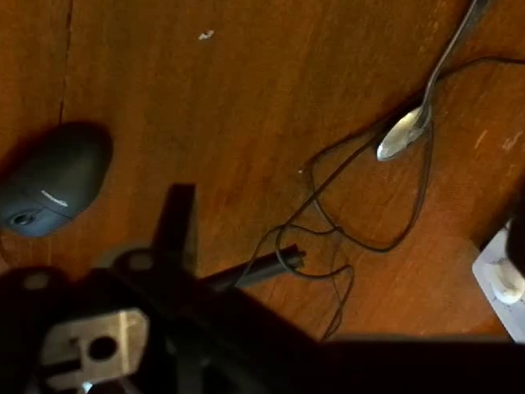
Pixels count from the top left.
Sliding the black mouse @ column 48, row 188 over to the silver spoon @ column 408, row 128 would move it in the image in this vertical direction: up.
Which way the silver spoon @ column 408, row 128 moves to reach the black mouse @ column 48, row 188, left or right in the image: left.
